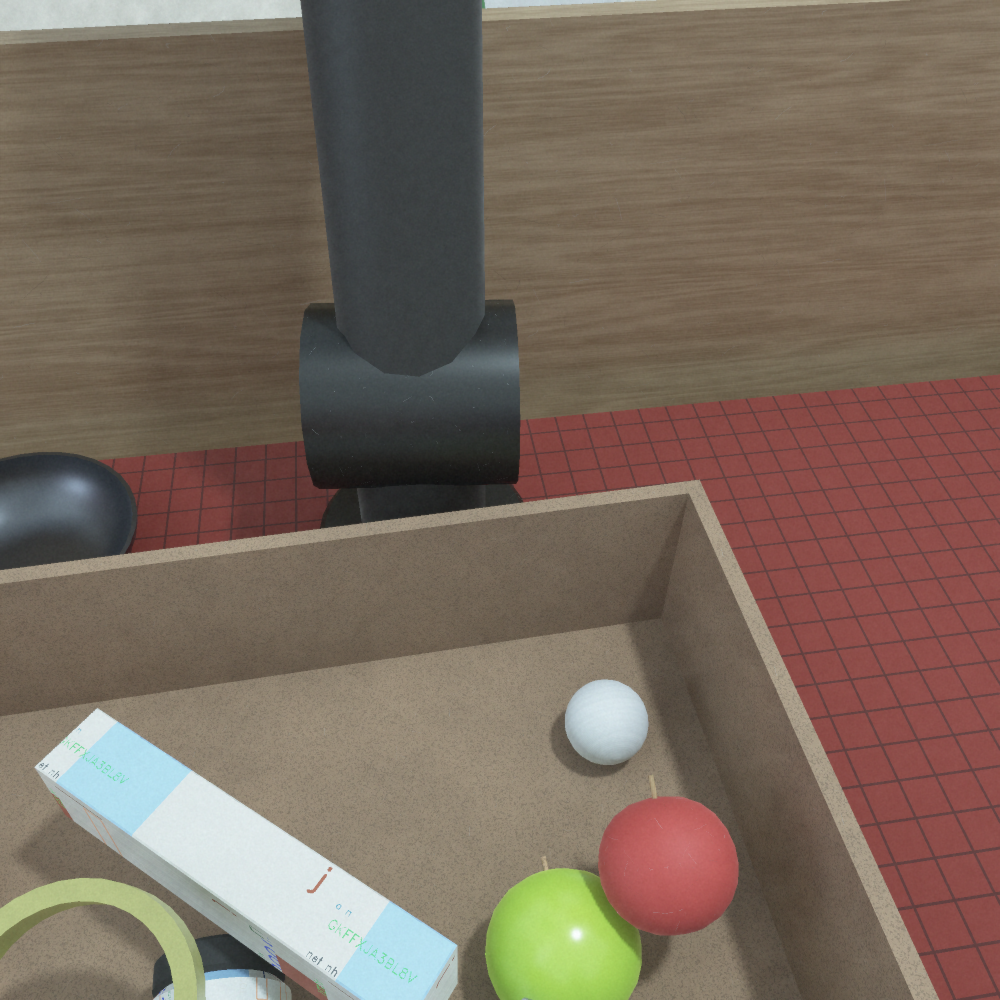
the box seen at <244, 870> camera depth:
39 centimetres.
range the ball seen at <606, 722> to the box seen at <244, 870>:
20 centimetres.
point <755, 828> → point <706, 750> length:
6 centimetres.
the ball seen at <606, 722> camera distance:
51 centimetres.
